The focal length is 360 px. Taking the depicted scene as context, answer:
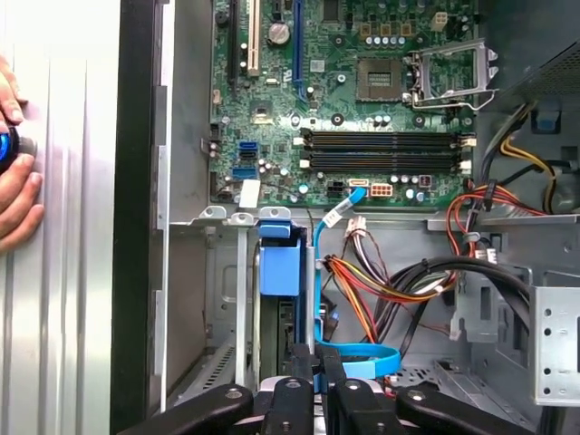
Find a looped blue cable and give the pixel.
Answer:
(364,365)

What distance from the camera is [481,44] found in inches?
11.98

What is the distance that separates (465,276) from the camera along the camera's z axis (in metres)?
0.28

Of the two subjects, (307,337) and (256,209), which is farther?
(256,209)

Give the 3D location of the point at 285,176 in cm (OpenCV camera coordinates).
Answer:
(-0.5, -4.3, 33.4)

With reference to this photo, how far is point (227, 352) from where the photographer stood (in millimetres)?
313

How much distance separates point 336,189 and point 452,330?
150 mm

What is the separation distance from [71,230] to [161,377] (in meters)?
0.25

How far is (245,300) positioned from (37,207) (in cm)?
29.1

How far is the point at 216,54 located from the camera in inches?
13.42

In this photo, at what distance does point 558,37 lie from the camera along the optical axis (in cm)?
22.8

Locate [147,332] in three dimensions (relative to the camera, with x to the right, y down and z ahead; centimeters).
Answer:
(-7.3, 5.6, 18.1)

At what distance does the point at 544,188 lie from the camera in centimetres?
33.1

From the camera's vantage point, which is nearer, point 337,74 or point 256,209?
point 256,209

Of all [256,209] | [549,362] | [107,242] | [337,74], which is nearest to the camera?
[549,362]

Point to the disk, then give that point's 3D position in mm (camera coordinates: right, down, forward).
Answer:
(279, 263), at (-6, 22, 194)

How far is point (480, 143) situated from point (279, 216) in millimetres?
241

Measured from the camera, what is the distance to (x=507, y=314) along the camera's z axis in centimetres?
32.2

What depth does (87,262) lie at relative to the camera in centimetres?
36.4
